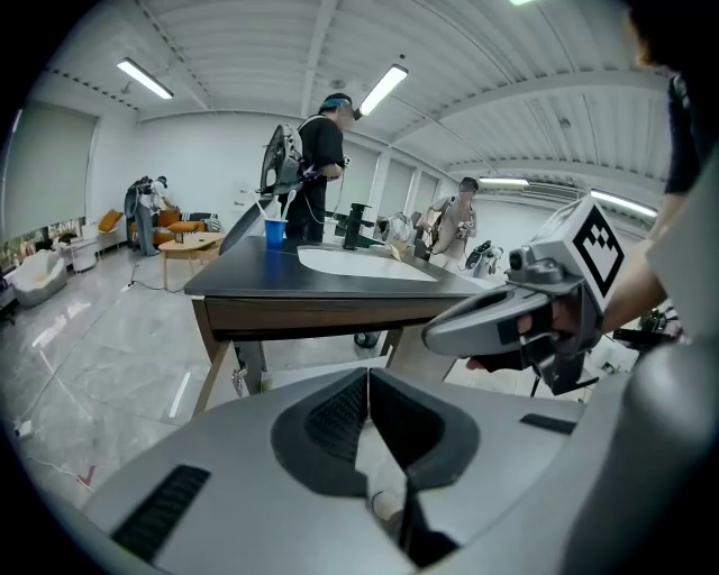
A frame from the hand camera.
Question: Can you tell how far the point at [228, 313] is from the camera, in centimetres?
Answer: Somewhere near 21.4 centimetres.

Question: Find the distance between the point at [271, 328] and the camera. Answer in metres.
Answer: The depth is 0.255 metres.

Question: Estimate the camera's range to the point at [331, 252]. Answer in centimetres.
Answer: Estimated at 60.3 centimetres.

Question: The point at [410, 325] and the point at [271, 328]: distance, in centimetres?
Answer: The distance is about 30.5 centimetres.

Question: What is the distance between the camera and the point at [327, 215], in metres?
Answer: Maybe 3.627 metres.

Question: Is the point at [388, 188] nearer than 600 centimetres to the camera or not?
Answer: yes

